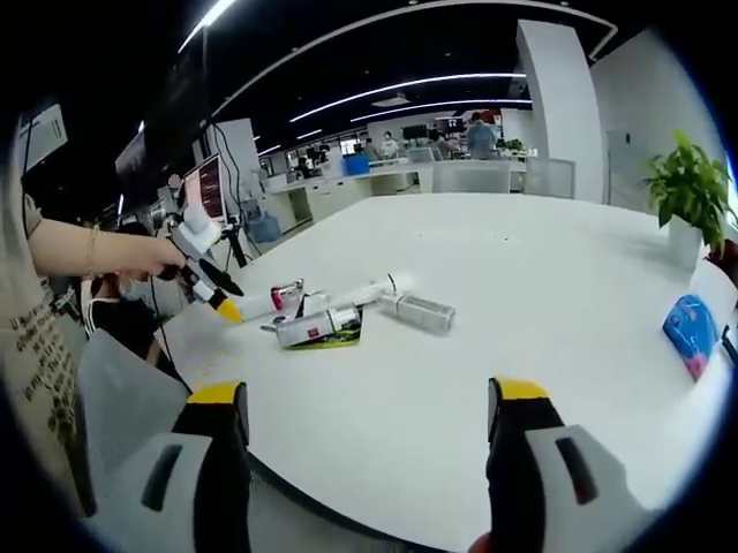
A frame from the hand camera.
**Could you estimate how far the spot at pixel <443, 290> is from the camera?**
The spot at pixel <443, 290> lies at roughly 39.1cm from the camera.

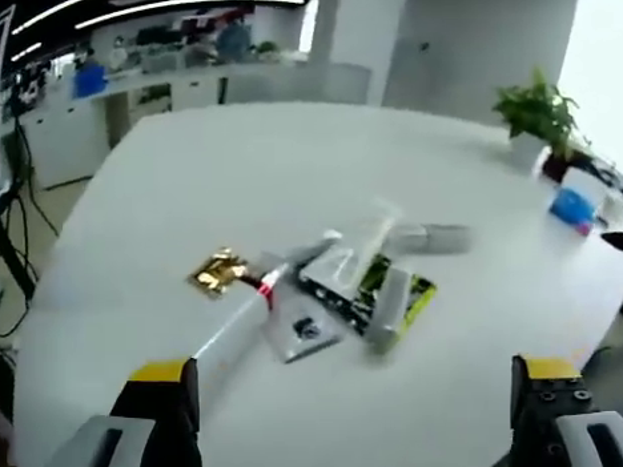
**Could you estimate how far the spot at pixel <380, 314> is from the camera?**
The spot at pixel <380, 314> lies at roughly 23.6cm from the camera.

